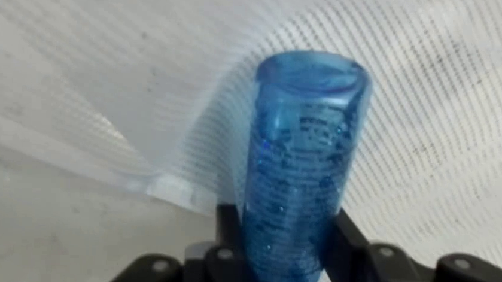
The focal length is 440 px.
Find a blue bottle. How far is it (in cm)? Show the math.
Position in the image: (301, 169)
Opposite edges: (247, 168), (342, 193)
Apparent size = √((342 − 247)² + (193 − 168)²) = 98 px
Real size ≈ 3.0 cm
Distance from the camera = focal length × real size ÷ apparent size = 440 × 3.0 ÷ 98 = 13.5 cm
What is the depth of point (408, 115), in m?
0.156
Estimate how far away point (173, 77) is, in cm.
13.7
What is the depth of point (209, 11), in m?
0.126
